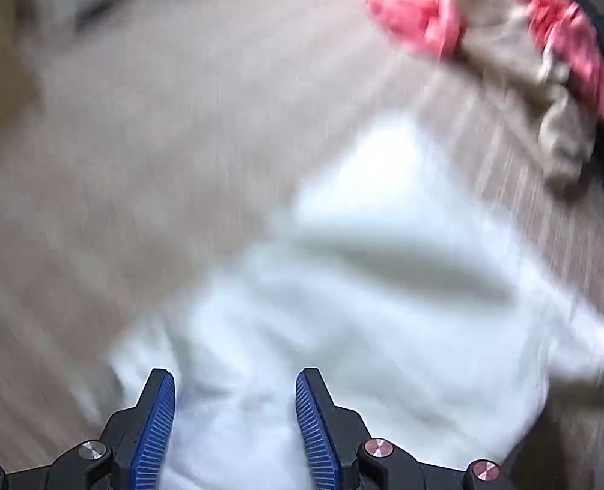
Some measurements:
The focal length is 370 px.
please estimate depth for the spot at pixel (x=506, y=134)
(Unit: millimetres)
322 millimetres

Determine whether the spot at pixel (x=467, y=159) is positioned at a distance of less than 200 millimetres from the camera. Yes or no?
no

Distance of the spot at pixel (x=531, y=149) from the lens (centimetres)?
31.2 centimetres

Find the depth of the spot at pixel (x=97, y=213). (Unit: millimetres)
199 millimetres

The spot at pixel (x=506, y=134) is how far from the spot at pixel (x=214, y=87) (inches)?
11.0 inches

